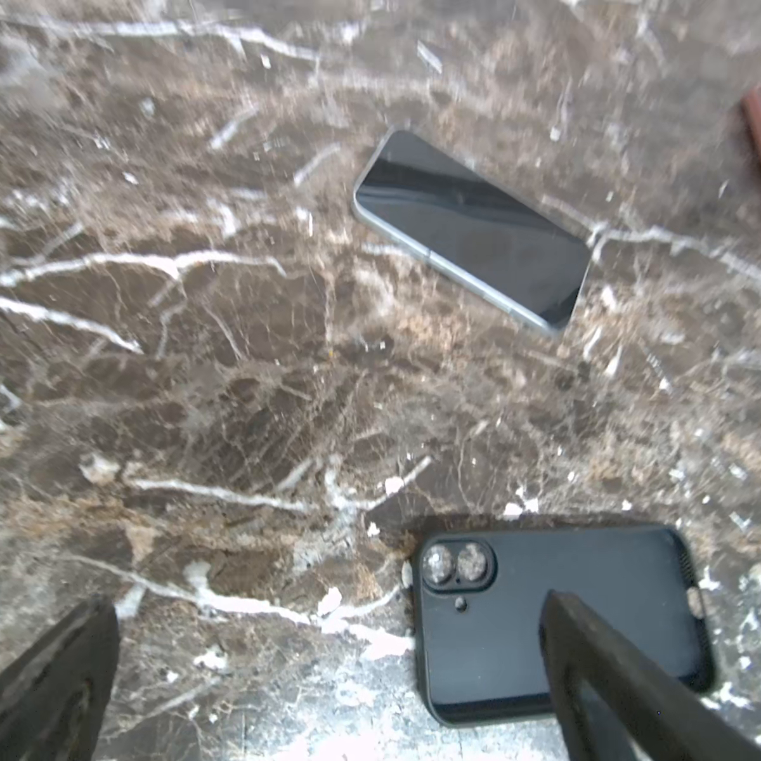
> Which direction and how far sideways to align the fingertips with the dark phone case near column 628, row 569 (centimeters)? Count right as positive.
15.6
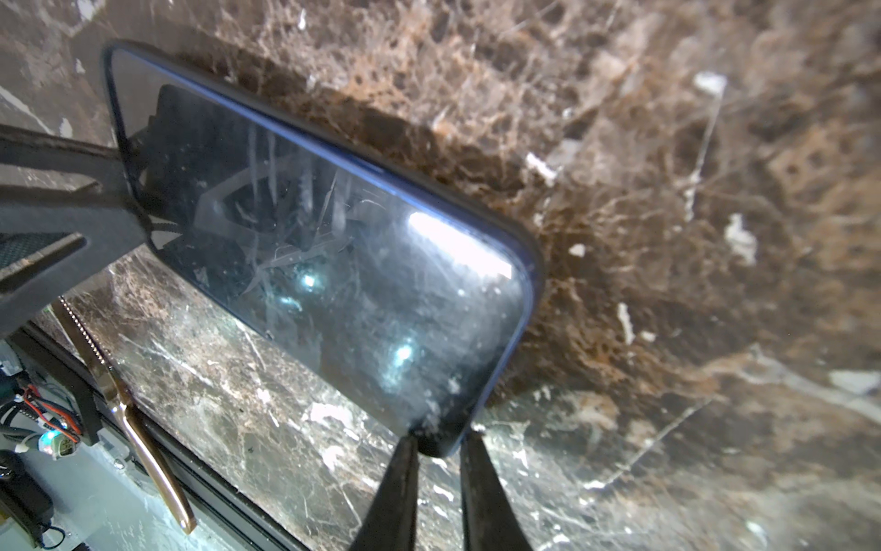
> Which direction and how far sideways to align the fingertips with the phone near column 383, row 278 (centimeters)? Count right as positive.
-1.3
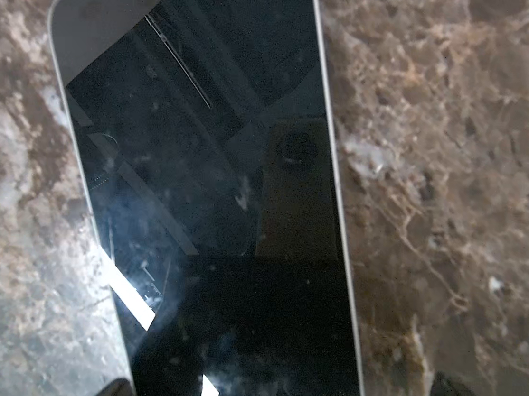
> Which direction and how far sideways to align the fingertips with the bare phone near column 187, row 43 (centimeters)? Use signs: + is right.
-2.4
